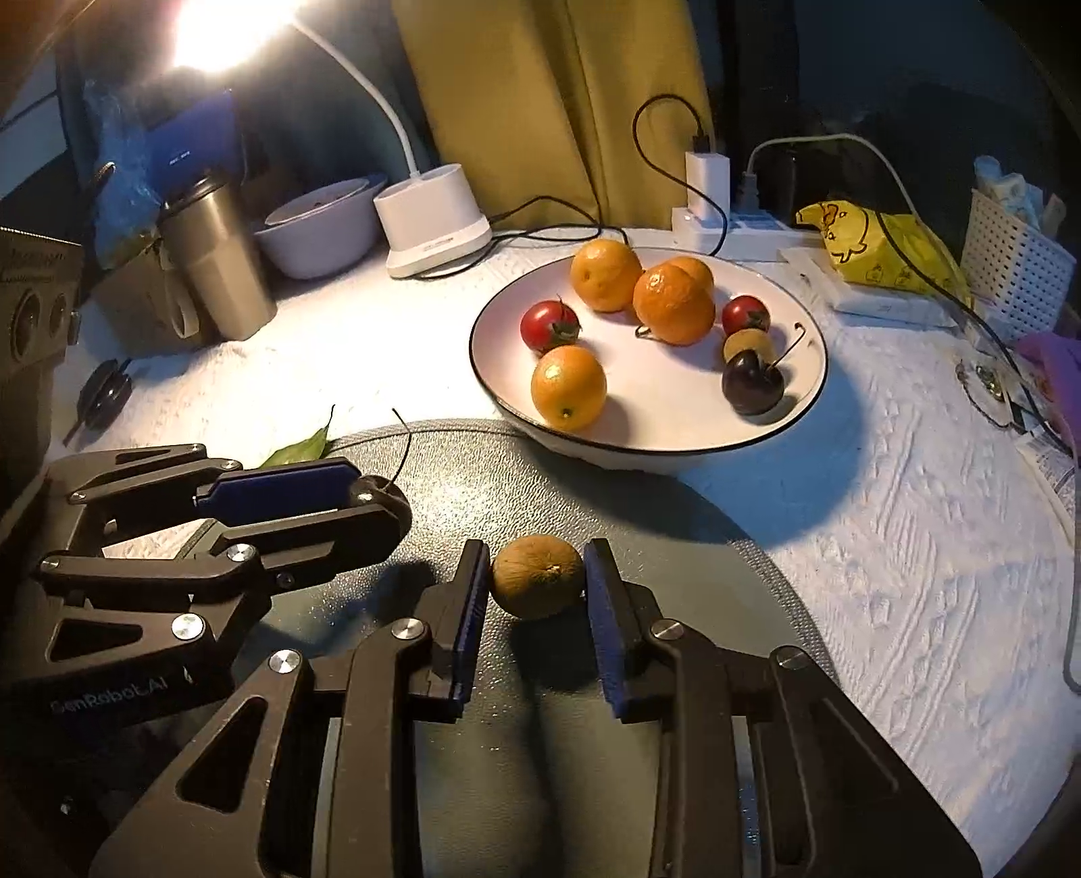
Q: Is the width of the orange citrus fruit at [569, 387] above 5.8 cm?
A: no
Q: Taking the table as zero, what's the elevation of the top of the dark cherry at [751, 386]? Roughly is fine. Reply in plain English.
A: Its top is 3 cm up.
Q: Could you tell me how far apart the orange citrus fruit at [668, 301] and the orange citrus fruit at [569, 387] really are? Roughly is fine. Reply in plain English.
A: I get 7 cm.
